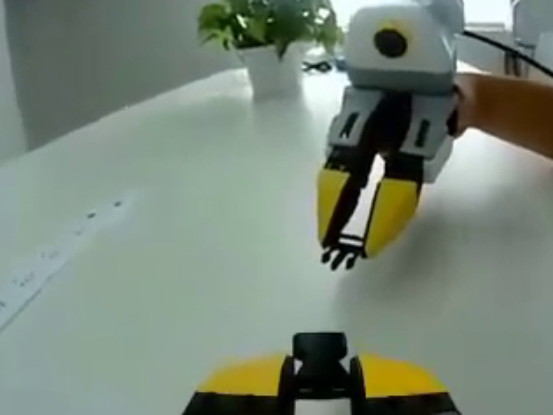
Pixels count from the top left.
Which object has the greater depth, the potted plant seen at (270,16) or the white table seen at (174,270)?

the potted plant

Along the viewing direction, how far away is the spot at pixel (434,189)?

32.4 cm

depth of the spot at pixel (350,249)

20.6 cm

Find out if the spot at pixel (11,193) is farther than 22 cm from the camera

yes

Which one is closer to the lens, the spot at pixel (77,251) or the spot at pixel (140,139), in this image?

the spot at pixel (77,251)

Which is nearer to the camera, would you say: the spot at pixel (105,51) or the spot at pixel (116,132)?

the spot at pixel (116,132)

